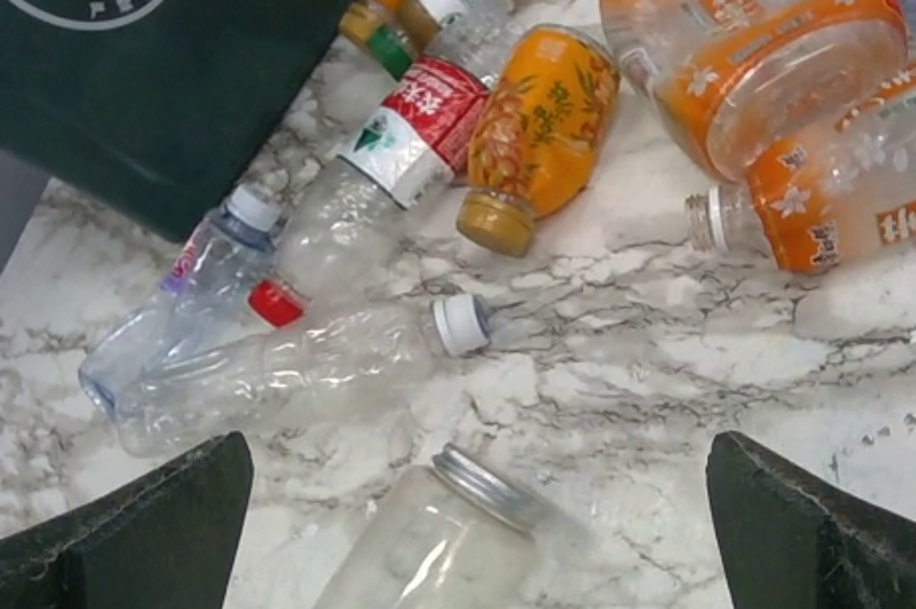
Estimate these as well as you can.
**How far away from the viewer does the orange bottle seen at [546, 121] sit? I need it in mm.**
404

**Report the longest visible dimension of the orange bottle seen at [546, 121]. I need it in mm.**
120

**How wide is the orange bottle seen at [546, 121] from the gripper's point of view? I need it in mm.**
66

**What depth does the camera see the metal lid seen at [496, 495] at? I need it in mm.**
328

